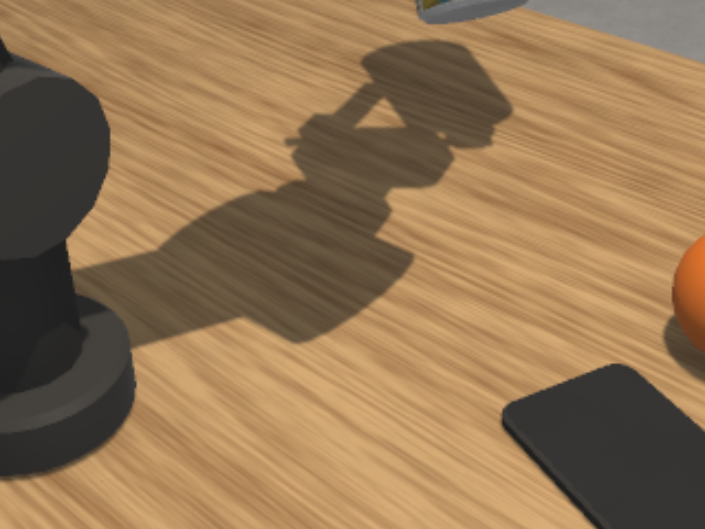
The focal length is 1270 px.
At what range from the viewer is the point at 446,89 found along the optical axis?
36.54 inches

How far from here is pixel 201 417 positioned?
0.649 metres

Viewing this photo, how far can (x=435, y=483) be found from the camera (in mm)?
610

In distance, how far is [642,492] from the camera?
592mm

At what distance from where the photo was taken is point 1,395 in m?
0.612

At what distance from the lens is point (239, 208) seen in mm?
806

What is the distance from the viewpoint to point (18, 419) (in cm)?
59.8
